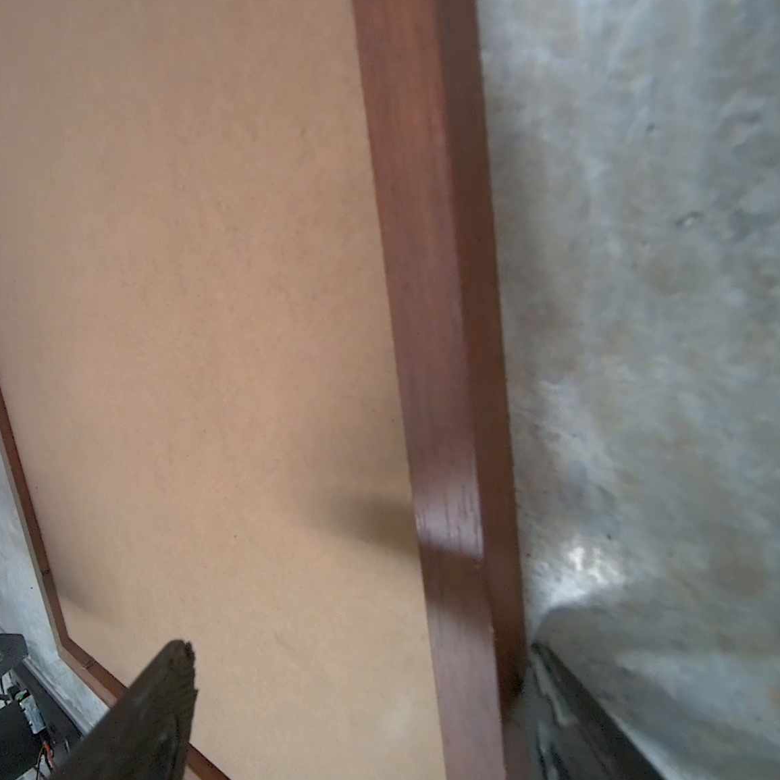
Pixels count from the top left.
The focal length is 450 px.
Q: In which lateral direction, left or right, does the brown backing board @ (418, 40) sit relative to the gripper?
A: Right.
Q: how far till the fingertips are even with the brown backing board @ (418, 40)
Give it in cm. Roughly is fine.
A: 3 cm.
